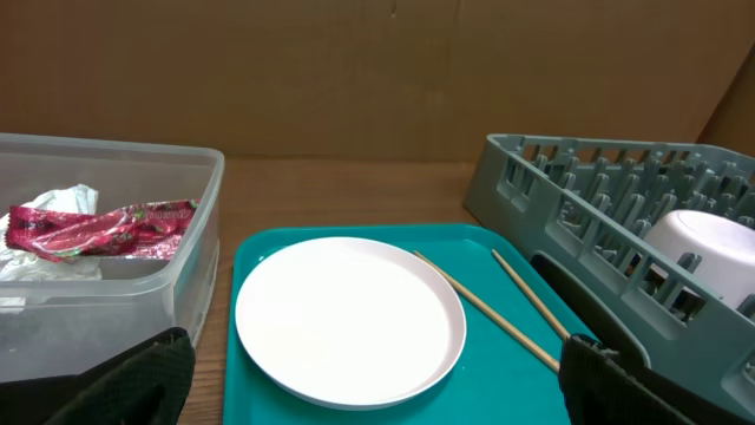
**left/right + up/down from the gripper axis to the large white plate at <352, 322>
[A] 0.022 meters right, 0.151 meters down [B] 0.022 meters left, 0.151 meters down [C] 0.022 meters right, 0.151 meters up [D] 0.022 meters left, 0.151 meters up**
[B] 0.022 meters left, 0.151 meters down

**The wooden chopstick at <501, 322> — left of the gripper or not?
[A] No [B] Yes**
[A] No

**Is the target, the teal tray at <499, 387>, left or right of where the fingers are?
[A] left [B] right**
[B] right

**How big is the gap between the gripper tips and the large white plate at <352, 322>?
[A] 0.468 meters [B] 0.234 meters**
[B] 0.234 meters

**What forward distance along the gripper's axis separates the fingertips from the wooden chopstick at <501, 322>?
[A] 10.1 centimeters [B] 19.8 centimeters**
[B] 19.8 centimeters

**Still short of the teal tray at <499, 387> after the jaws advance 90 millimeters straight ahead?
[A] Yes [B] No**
[A] Yes

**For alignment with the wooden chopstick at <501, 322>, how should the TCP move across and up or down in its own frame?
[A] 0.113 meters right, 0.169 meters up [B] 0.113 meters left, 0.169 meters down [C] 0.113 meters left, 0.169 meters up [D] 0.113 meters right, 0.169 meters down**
[D] 0.113 meters right, 0.169 meters down

